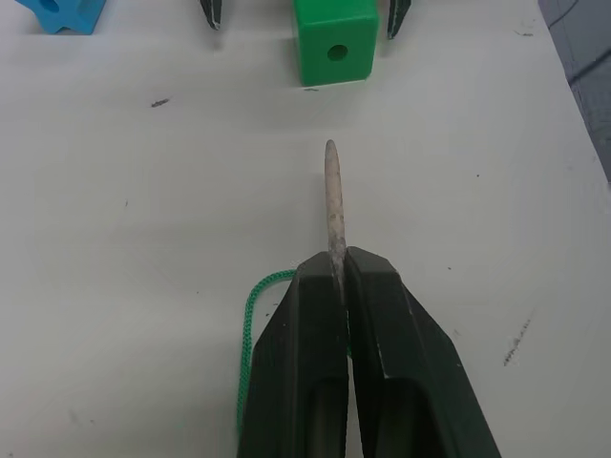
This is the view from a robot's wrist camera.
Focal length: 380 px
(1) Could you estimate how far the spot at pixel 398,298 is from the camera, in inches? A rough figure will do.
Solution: roughly 3 in
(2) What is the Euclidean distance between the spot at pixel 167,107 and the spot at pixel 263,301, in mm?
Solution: roughly 89 mm
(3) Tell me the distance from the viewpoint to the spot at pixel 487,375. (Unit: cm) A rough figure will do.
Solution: roughly 10 cm
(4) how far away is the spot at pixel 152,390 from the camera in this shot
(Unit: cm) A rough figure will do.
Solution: roughly 10 cm
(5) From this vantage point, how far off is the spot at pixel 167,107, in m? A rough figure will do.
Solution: roughly 0.15 m
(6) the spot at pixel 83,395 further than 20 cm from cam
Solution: no
